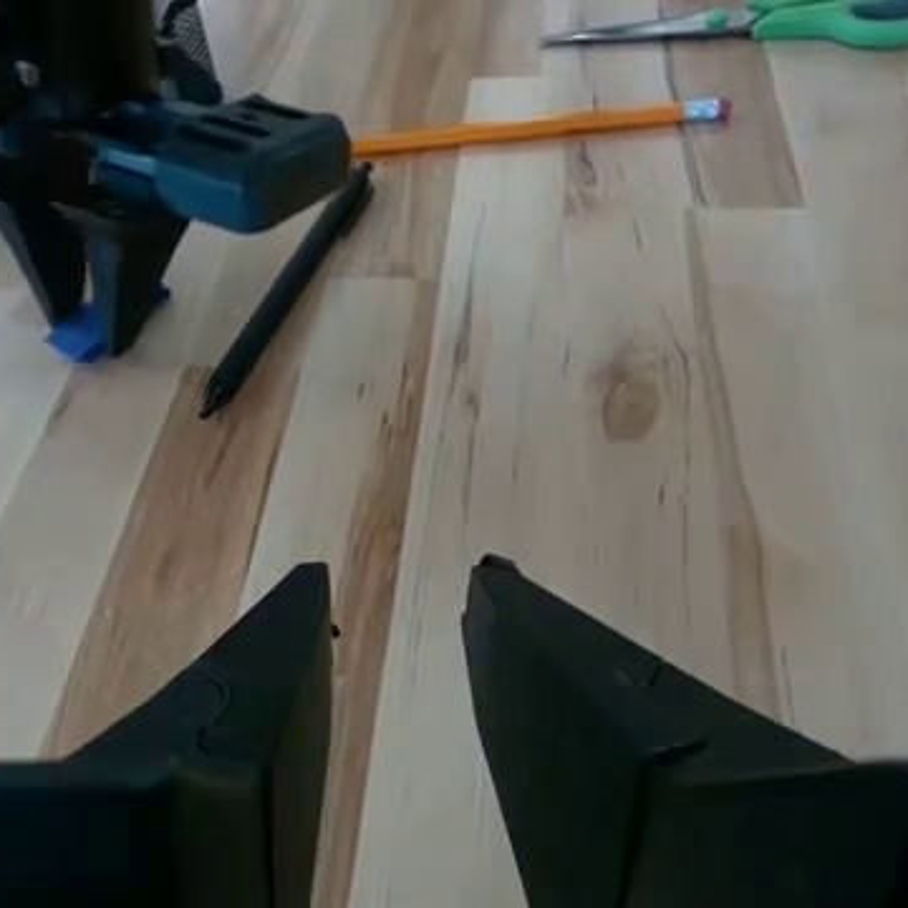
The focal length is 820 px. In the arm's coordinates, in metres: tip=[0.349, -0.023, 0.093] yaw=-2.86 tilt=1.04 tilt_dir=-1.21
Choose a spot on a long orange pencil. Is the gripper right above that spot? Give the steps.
Long orange pencil: pixel (710, 109)
Spot straight below the gripper: (442, 825)
Gap right in the picture ≈ 0.133 m
Gap up in the picture ≈ 0.271 m
Picture right, in the arm's axes = (cos(yaw), sin(yaw)) = (cos(-2.86), sin(-2.86)) = (-0.961, -0.278)
Picture up, in the arm's axes = (-sin(yaw), cos(yaw)) = (0.278, -0.961)
Move = gap right * picture right + gap up * picture up = 0.133 * (-0.961, -0.278) + 0.271 * (0.278, -0.961) = (-0.052, -0.297) m
Target = tip + move = (0.349, -0.023) + (-0.052, -0.297) = (0.297, -0.320) m
Length of the move = sqrt((-0.052)^2 + (-0.297)^2) = 0.302 m
Lined up (within 0.02 m)? 0.302 >= 0.02, so no
